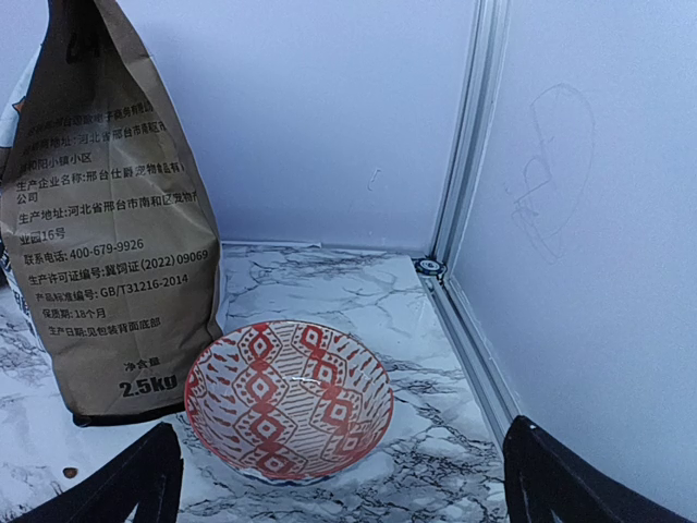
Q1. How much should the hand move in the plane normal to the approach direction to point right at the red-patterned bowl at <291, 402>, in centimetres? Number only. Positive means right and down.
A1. (-3.4, 11.0)

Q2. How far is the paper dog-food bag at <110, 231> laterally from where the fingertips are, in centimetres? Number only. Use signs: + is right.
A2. -11.8

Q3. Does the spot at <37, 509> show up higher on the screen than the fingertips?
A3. no

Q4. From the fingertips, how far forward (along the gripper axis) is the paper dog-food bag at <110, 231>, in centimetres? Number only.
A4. 9.6

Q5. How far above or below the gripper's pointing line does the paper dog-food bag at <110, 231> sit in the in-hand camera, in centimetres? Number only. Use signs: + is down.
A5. -2.7

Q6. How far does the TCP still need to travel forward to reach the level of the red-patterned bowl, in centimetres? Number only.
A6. 11.7

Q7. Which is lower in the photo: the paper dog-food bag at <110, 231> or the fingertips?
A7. the fingertips

